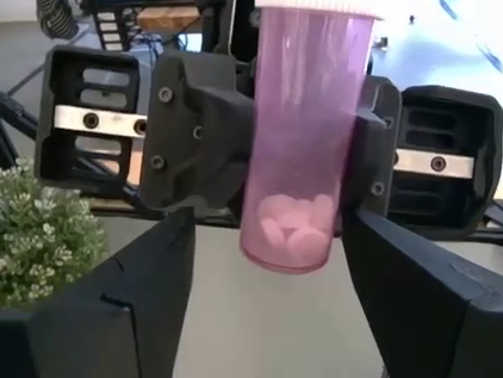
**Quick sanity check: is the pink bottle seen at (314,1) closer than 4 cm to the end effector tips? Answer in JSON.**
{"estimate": false}

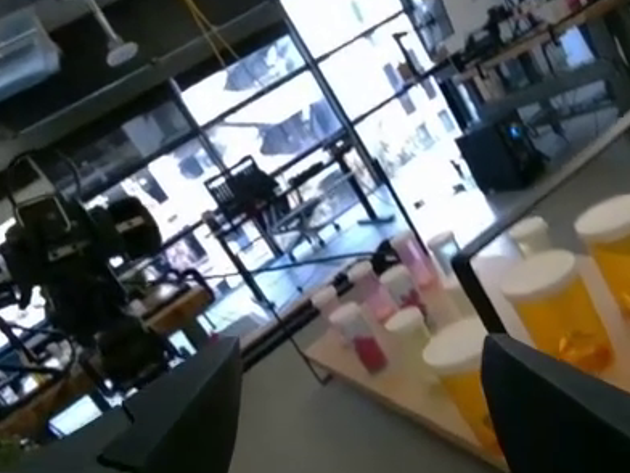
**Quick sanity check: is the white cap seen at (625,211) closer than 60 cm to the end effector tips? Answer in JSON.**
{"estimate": true}

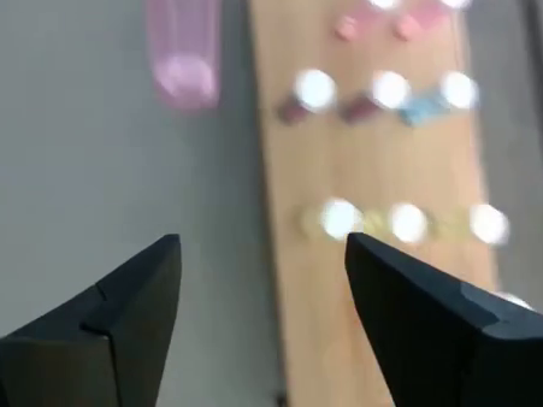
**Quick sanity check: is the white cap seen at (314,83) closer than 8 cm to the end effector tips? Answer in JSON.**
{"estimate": false}

